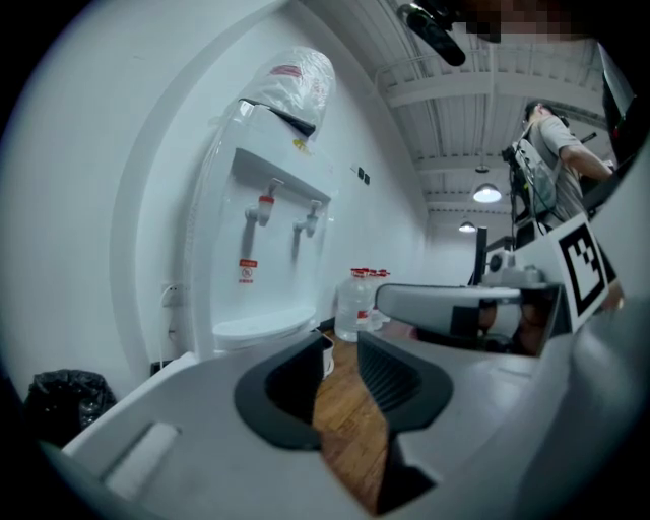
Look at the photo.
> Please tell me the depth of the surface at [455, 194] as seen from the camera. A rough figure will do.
3086 mm
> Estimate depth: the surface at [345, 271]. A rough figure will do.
1171 mm
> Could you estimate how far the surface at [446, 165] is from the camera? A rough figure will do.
2144 mm
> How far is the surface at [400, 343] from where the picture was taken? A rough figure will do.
81 mm
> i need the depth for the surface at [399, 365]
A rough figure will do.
64 mm
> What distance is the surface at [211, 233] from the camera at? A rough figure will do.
176 mm
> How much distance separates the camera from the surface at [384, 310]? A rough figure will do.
109 mm
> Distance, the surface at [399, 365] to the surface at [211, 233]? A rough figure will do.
241 mm
